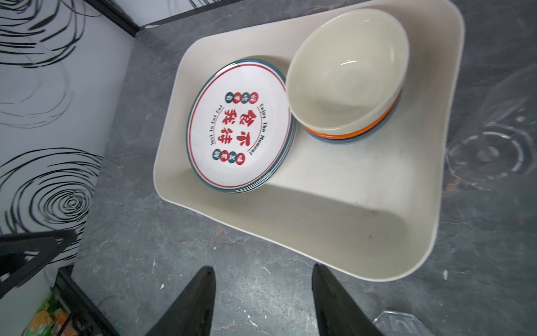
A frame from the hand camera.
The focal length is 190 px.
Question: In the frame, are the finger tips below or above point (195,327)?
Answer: above

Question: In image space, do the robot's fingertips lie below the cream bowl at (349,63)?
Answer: yes

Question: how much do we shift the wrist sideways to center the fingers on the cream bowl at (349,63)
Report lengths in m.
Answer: 0.105 right

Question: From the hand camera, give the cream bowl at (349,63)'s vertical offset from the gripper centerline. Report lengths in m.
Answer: 0.089 up

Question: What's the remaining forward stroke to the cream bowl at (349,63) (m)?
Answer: 0.184

